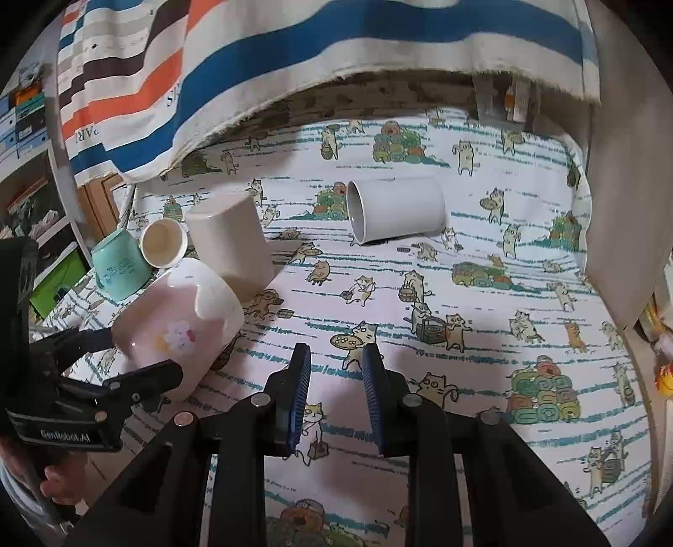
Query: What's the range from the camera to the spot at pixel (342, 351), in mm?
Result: About 202 mm.
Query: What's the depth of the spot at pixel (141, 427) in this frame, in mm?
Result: About 149 mm.
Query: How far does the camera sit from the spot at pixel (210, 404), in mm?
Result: About 170 mm.
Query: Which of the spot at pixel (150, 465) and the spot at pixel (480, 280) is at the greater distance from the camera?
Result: The spot at pixel (480, 280).
